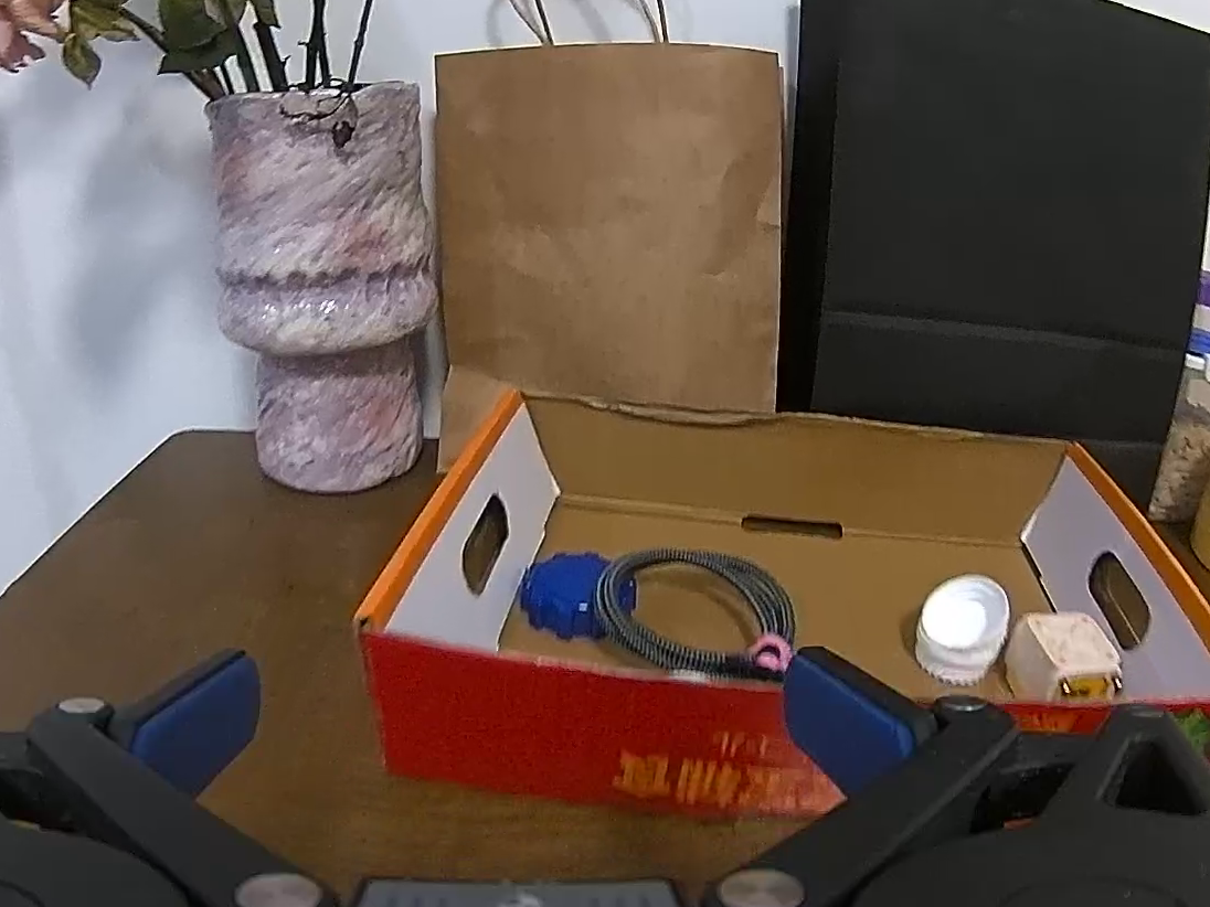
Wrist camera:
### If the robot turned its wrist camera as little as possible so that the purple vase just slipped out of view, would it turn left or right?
Right

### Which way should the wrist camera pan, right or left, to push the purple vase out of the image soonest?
Right

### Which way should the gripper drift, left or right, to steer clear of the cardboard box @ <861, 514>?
Left

